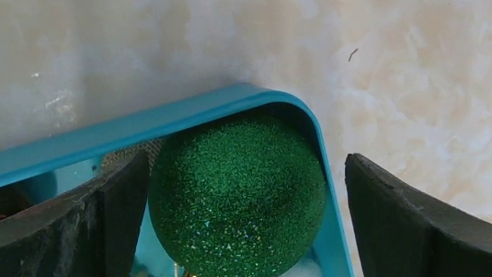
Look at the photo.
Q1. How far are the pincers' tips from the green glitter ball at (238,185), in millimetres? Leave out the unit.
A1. 11

